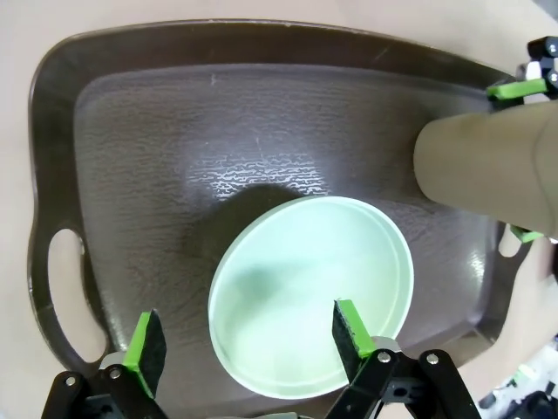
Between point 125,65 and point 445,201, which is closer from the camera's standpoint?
point 125,65

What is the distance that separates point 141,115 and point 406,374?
0.177 meters

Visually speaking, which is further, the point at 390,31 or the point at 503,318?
the point at 503,318

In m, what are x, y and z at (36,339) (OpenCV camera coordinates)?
(-0.164, 0.085, 0.164)

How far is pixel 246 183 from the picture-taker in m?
0.186

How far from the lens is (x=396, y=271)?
0.176 metres

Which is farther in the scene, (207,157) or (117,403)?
(207,157)

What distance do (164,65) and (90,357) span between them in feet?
0.602

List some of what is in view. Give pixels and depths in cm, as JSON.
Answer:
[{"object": "cup", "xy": [488, 166], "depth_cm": 15.4}, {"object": "bowl", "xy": [309, 292], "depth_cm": 18.5}]

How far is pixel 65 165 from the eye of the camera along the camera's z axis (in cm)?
14.9

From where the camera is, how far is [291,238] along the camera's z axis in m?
0.171

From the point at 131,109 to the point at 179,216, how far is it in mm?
68

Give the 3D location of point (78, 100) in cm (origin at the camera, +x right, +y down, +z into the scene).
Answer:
(-11.0, -6.6, 14.9)

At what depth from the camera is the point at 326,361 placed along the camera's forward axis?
176 mm

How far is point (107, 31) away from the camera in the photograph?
0.126 m

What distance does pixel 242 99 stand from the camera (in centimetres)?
17.5

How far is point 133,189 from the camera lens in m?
0.168

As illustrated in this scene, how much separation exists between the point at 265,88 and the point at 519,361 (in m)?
0.572
